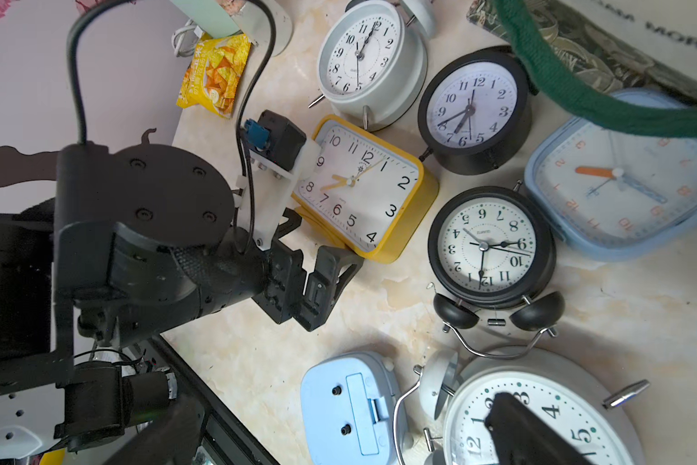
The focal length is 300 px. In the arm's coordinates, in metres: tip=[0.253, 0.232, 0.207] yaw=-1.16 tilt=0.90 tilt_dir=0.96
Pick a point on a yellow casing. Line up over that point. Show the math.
Yellow casing: pixel (422, 196)
Where the gripper would land: (468, 367)
Error right in the image ≈ -0.027 m
Error up in the image ≈ 0.138 m
Image right, in the arm's axes = (cos(yaw), sin(yaw)) = (cos(-1.16), sin(-1.16)) = (0.399, -0.917)
Image up, in the arm's axes = (-sin(yaw), cos(yaw)) = (0.917, 0.399)
Move = error right × image right + error up × image up = -0.027 × (0.399, -0.917) + 0.138 × (0.917, 0.399) = (0.116, 0.080) m
Target = tip + move = (0.253, 0.232) + (0.116, 0.080) = (0.369, 0.312) m
Distance to move = √(0.116² + 0.080²) = 0.141 m
Lined up to begin with (within 0.02 m)? 0.141 ≥ 0.02, so no
